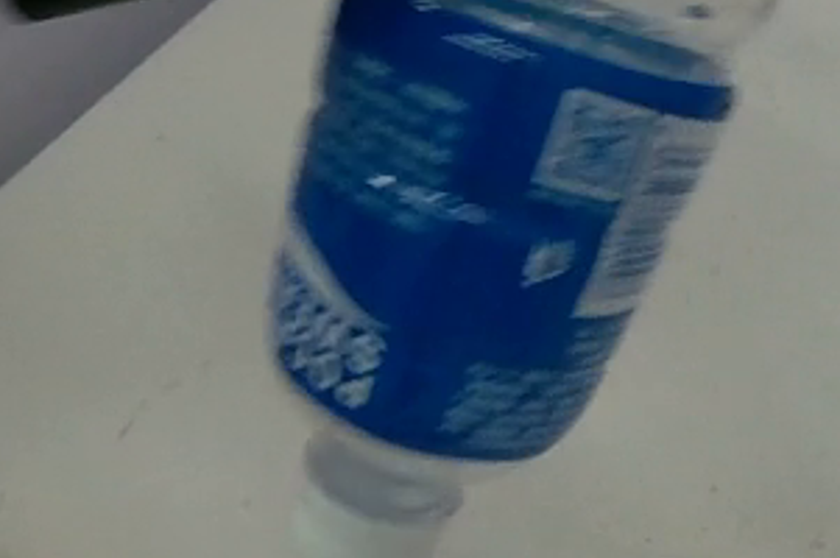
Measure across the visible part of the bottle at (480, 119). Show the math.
Physical size ≈ 6.0 cm
Edges: (326, 55), (682, 204)
Apparent size = √((682 − 326)² + (204 − 55)²) = 386 px
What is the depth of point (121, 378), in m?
0.590
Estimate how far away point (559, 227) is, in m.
0.164
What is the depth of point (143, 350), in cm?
59.4
